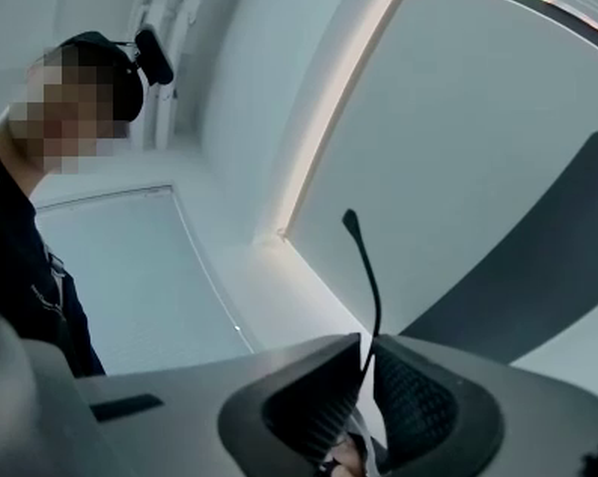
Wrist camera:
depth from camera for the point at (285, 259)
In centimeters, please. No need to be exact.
119 centimeters.

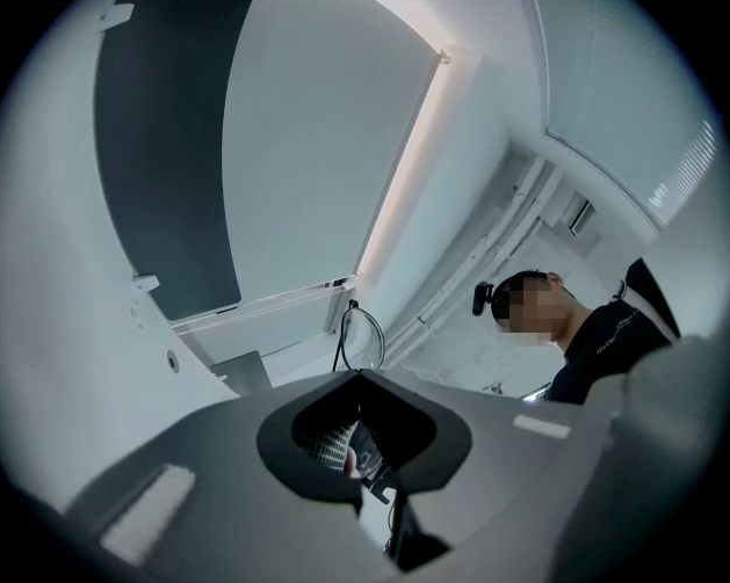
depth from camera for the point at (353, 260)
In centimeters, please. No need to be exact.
109 centimeters.

